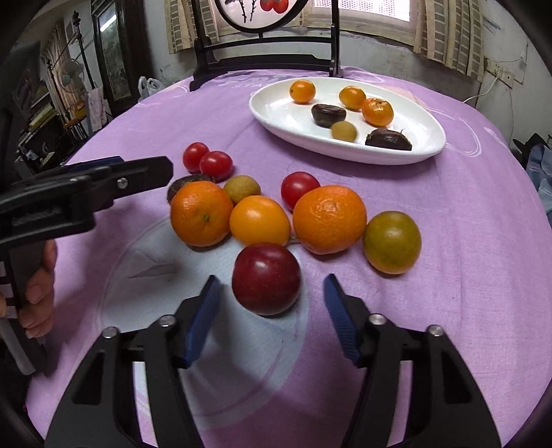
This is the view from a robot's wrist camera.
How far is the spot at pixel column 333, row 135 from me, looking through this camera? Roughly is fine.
0.19 m

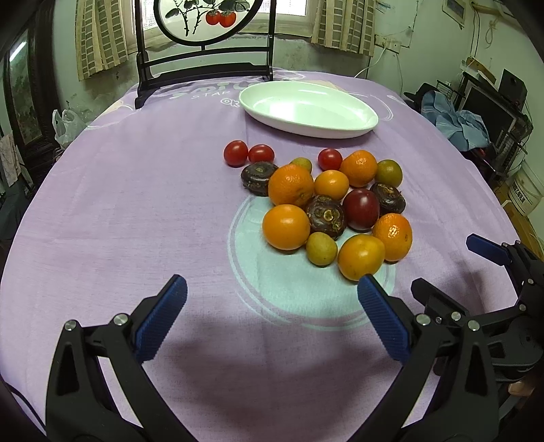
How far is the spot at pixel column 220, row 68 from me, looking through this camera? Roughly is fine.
0.43 m

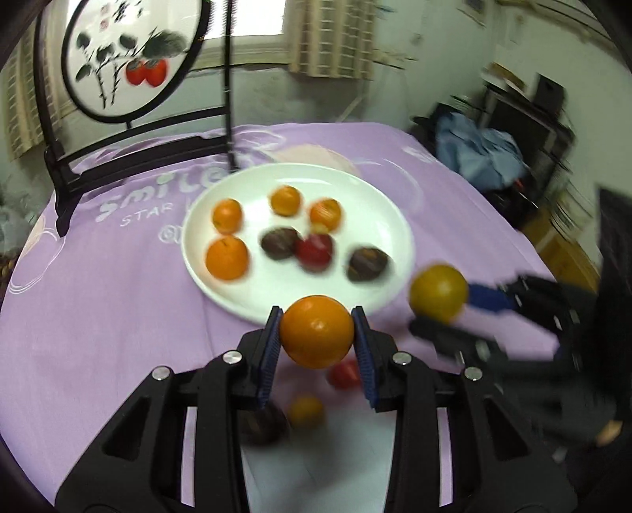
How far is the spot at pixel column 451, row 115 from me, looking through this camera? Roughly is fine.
0.85 m

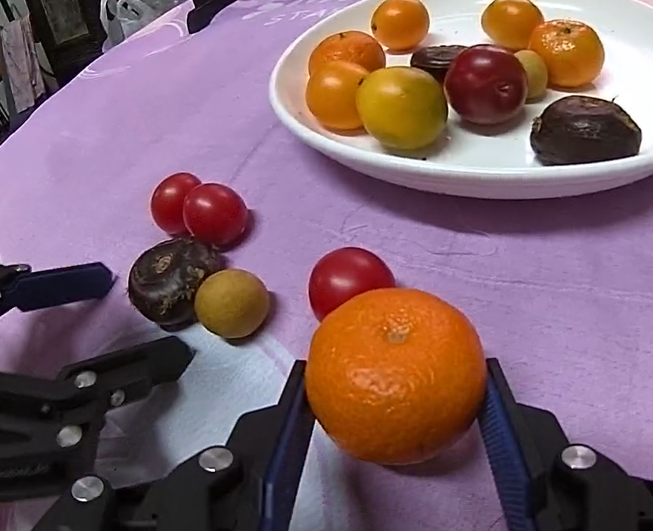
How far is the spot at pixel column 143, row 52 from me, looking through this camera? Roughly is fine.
0.46 m

